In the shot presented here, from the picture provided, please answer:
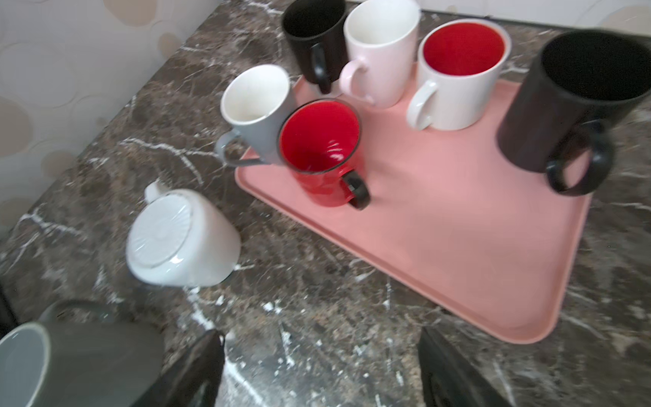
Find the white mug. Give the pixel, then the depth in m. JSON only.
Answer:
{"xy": [180, 238], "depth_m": 0.241}

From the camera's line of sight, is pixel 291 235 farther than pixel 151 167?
No

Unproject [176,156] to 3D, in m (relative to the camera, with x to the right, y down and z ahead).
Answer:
(-0.248, -0.074, 0.418)

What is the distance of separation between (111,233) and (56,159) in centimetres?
27.7

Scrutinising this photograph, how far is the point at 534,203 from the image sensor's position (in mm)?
269

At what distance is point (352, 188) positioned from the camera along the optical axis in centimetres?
23.3

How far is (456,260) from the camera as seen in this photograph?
264 mm

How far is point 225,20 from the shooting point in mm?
555

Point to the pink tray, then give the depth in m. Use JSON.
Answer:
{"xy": [449, 227], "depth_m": 0.277}

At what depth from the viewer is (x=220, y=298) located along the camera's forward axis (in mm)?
304

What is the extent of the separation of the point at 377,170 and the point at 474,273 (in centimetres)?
14.6

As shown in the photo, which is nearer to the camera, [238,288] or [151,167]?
[238,288]

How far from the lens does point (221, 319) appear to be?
0.963 feet

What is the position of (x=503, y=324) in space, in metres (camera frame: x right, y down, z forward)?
(0.159, 0.101, 0.235)

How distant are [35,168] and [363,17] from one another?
0.65m

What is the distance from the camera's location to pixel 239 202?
13.89 inches

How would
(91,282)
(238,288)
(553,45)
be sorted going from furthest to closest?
(91,282), (238,288), (553,45)

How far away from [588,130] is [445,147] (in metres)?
0.12

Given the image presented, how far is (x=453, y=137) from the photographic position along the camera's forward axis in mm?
318

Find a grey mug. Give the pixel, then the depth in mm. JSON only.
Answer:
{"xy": [34, 368], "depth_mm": 196}
